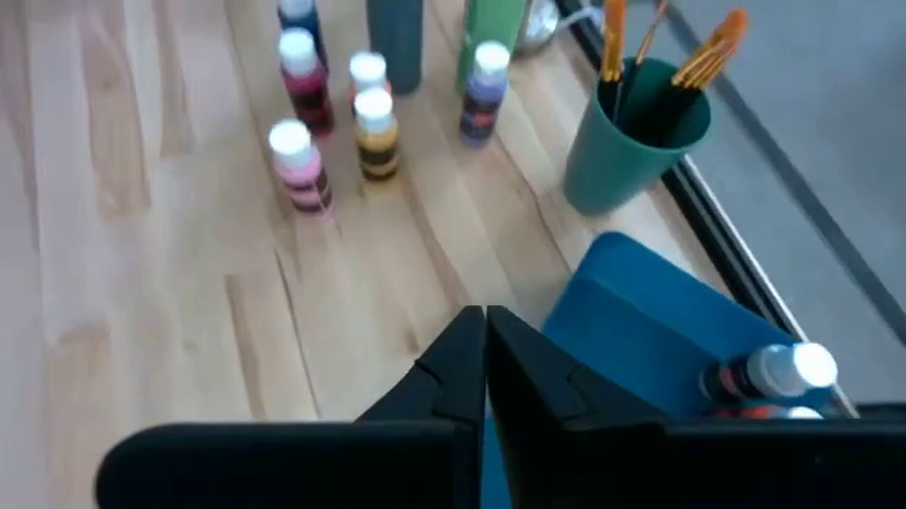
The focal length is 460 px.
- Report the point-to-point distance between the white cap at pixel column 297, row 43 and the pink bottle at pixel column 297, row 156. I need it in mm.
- Around 98 millimetres.
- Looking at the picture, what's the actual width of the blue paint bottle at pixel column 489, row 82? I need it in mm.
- Around 30 millimetres.
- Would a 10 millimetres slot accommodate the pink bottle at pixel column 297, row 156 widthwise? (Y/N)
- N.
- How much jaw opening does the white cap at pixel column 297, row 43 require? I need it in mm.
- Around 26 millimetres.
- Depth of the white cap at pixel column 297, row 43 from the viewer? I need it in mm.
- Around 344 millimetres.
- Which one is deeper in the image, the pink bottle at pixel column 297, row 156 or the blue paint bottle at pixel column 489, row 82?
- The blue paint bottle.
